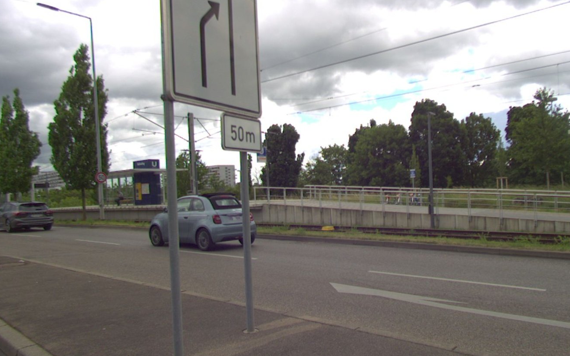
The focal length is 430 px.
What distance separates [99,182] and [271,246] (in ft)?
52.2

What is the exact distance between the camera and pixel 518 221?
15.3 m

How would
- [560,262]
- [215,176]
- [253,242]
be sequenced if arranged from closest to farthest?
[560,262] < [253,242] < [215,176]

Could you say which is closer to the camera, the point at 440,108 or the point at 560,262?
the point at 560,262

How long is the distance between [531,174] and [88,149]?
118 ft

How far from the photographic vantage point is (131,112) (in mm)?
28940

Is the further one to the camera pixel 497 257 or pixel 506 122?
pixel 506 122

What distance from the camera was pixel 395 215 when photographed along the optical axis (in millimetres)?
18724

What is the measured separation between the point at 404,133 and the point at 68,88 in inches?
1201

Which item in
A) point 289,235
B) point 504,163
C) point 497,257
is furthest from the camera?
point 504,163

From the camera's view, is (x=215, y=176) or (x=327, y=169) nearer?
(x=327, y=169)

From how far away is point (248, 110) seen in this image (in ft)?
14.1

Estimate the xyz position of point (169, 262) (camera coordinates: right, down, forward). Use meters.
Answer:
(-2.61, 1.89, 10.13)

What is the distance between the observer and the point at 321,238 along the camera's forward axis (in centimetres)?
1294

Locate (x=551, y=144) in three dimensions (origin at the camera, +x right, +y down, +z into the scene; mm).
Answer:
(17981, -2223, 27785)

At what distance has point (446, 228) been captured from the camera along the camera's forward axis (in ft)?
56.2

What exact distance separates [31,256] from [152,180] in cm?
2355

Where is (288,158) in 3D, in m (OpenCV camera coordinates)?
(0.61, -2.51, 58.08)

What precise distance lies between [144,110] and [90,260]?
60.6 ft

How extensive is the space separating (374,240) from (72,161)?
20568 mm

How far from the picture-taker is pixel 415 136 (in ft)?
142

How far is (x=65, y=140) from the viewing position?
26.3 m

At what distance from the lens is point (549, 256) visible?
876cm
